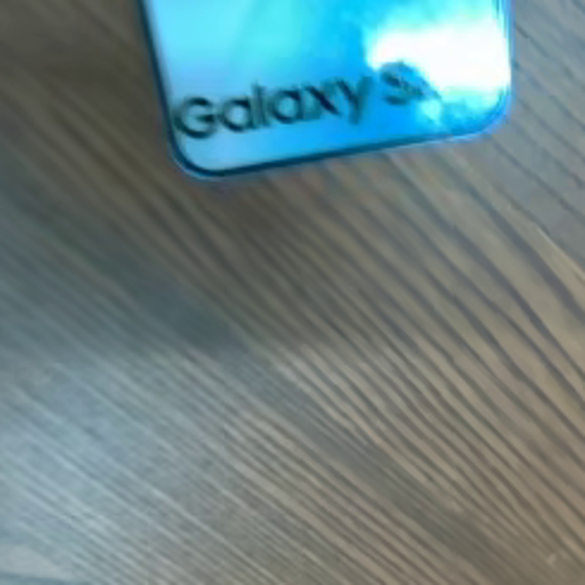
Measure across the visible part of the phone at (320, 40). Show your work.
Real size ≈ 7.6 cm
Opposite edges: (149, 40), (509, 40)
Size in pixels = 509 - 149 = 360 px
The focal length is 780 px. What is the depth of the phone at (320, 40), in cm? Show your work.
Distance from the camera = focal length · real size / size in pixels = 780 · 7.6 / 360 = 16.5 cm
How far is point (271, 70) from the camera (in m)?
0.165
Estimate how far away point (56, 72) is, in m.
0.171
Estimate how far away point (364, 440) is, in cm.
21.6
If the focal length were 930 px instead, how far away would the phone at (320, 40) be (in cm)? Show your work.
Distance from the camera = focal length · real size / size in pixels = 930 · 7.6 / 360 = 19.6 cm
